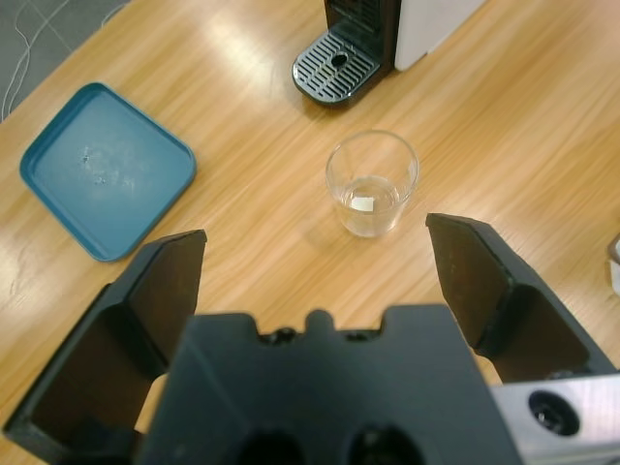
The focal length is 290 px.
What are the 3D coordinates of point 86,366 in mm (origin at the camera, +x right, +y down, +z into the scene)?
(-51, 26, 63)

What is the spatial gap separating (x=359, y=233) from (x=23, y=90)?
2301mm

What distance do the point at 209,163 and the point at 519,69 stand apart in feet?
1.203

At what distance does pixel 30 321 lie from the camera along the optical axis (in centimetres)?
34.2

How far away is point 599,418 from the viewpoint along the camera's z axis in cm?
4.4

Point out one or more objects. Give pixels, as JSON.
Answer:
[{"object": "clear glass", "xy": [373, 182]}]

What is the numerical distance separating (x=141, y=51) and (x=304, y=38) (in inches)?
9.39

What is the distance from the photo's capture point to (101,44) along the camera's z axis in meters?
0.424

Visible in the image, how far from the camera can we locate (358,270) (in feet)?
0.961

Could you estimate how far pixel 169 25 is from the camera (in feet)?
1.341

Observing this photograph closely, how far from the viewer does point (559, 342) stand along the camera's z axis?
0.064m

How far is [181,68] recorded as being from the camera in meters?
0.387

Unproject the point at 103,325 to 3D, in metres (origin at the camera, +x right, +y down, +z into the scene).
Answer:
(-0.051, 0.018, 0.069)

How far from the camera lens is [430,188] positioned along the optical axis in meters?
0.299

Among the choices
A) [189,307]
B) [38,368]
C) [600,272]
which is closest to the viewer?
[189,307]

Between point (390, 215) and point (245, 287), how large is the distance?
167 mm

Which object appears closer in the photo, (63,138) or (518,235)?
(518,235)
